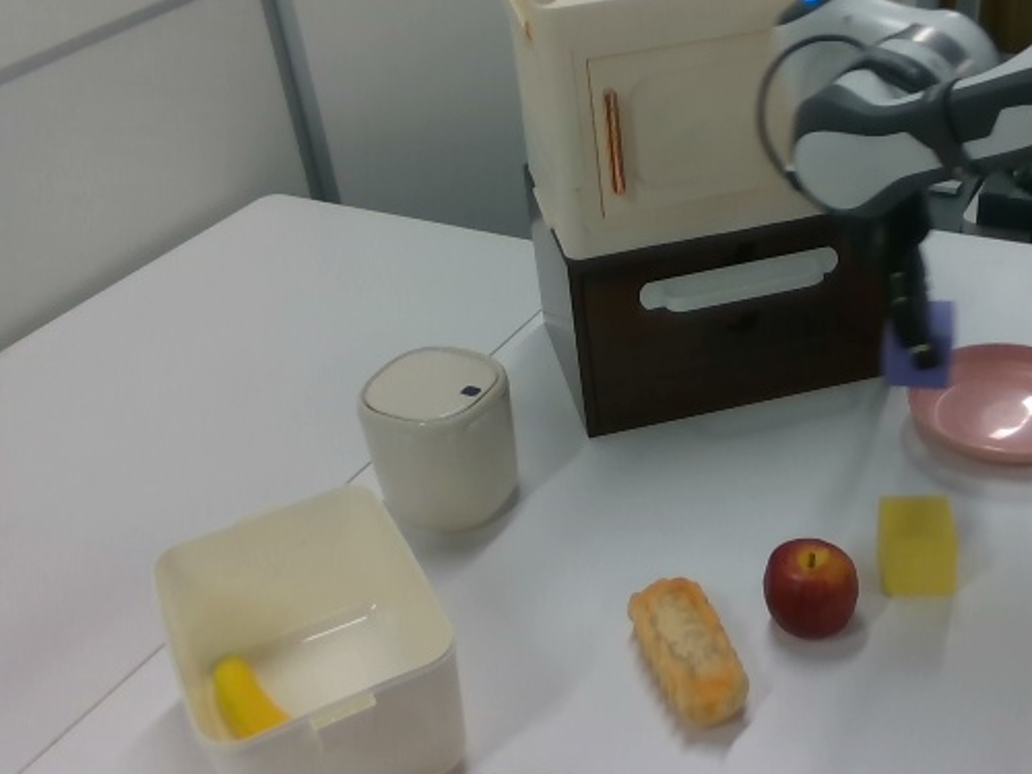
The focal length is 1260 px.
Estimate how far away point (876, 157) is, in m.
0.878
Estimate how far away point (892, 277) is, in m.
1.091
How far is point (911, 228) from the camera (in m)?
1.068
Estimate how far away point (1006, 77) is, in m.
0.795
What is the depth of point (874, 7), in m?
0.961
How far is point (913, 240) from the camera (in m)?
1.074
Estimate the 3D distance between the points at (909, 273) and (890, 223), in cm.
5.1
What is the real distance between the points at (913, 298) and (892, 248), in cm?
4.6
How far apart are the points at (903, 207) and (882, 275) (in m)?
0.078
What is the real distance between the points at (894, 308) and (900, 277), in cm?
3.3
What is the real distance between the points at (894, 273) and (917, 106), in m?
0.268
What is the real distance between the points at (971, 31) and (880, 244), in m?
0.206
